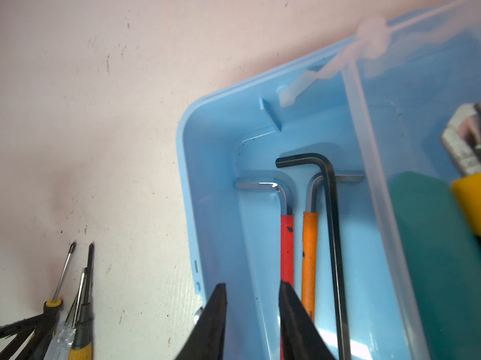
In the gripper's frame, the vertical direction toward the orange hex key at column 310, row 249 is down.
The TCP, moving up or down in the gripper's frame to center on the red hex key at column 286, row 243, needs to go 3 cm down.
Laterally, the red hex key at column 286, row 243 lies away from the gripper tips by 3 cm right.
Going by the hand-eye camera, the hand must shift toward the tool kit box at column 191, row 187 up.
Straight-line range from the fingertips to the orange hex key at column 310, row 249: 8 cm.
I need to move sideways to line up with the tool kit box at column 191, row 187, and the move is 3 cm left.
